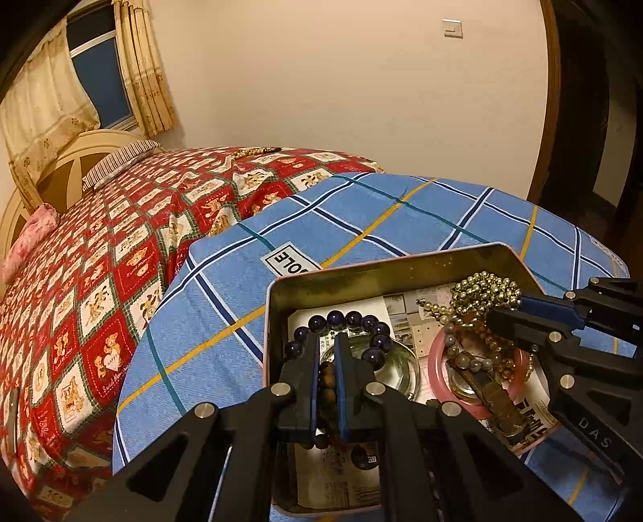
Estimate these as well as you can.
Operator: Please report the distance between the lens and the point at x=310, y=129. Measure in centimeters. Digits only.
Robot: 137.2
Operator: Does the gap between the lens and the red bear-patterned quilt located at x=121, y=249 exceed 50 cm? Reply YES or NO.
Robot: NO
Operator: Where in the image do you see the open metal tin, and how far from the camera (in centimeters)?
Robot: x=362, y=277, 17.9 cm
